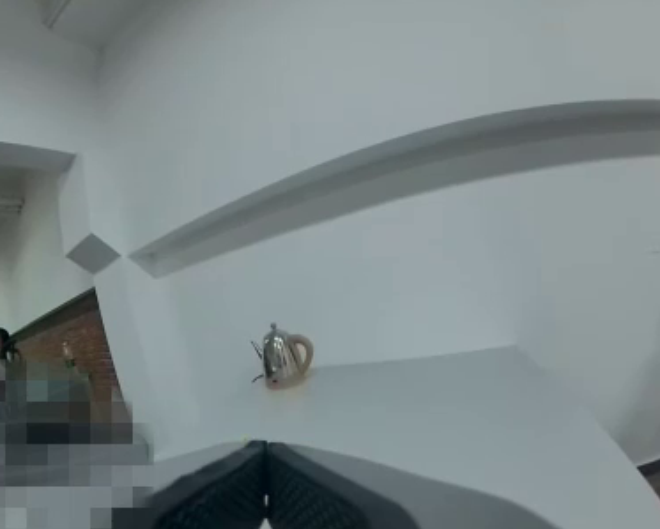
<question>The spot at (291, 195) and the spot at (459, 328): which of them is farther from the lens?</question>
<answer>the spot at (291, 195)</answer>
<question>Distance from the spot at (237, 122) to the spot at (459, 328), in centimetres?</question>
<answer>approximately 110.7 cm</answer>
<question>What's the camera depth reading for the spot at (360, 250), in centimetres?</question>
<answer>approximately 101.2 cm</answer>
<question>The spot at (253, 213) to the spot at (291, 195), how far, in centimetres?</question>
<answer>approximately 18.1 cm</answer>
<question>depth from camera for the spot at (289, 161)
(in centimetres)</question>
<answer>approximately 91.6 cm</answer>
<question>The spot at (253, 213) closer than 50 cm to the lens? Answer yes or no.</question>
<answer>no</answer>
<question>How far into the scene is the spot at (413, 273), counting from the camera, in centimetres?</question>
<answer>approximately 96.4 cm</answer>
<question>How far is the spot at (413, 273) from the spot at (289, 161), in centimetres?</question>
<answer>approximately 57.3 cm</answer>
